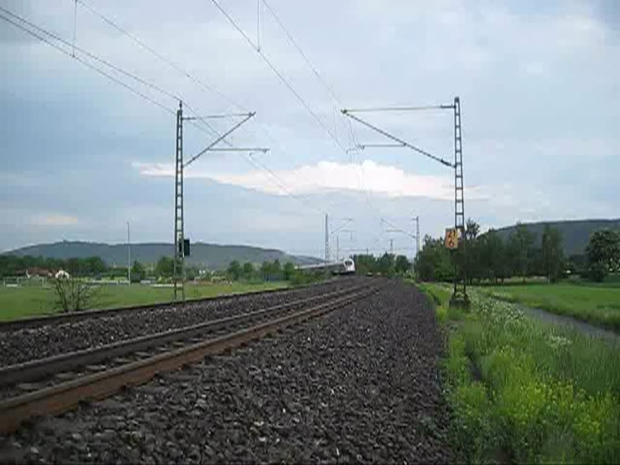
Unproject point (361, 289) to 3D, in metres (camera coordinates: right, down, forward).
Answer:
(3.61, 3.95, 54.91)

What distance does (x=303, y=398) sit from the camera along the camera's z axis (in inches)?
412

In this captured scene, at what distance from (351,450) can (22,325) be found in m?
12.3

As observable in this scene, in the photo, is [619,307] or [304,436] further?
[619,307]

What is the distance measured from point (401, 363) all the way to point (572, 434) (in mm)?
6440

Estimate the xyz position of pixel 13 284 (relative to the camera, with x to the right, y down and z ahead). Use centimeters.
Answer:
(-1755, 309, 4653)

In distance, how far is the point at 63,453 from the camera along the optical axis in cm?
656

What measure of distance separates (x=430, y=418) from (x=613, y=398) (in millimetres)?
3458

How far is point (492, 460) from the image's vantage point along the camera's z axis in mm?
8945

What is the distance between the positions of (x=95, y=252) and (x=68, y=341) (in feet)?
196

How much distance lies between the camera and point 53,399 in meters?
8.30

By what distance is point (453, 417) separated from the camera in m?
11.0

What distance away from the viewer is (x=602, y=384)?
14.4m

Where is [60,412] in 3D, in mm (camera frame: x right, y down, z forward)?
(-2606, 1877, 8234)

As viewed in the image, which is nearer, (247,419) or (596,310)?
(247,419)

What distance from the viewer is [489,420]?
34.3 ft

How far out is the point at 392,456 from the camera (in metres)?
8.24

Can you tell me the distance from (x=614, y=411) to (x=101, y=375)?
698cm

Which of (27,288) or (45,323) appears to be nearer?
(45,323)

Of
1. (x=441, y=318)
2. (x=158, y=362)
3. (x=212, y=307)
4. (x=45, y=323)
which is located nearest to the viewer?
(x=158, y=362)

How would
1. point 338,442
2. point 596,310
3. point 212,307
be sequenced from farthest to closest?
point 596,310
point 212,307
point 338,442

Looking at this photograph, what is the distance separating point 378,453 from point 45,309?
918 inches

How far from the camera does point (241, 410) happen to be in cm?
912
